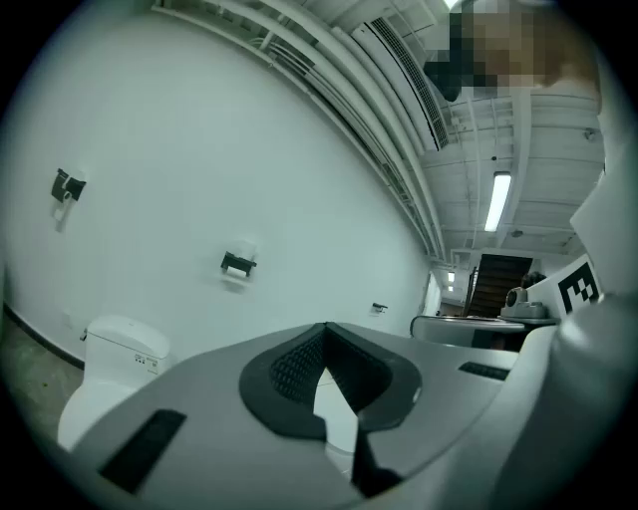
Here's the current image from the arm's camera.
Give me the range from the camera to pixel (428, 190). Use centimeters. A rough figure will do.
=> From the viewpoint of this photo, pixel (428, 190) is 153 centimeters away.
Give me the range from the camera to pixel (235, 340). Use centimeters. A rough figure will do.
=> From the viewpoint of this photo, pixel (235, 340) is 79 centimeters away.
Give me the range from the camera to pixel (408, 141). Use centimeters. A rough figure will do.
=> From the viewpoint of this photo, pixel (408, 141) is 113 centimeters away.
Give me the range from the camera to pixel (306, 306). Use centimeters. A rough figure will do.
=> From the viewpoint of this photo, pixel (306, 306) is 113 centimeters away.
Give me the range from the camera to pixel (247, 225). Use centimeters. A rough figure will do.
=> From the viewpoint of this photo, pixel (247, 225) is 82 centimeters away.
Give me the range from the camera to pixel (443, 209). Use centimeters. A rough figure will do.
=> From the viewpoint of this photo, pixel (443, 209) is 206 centimeters away.
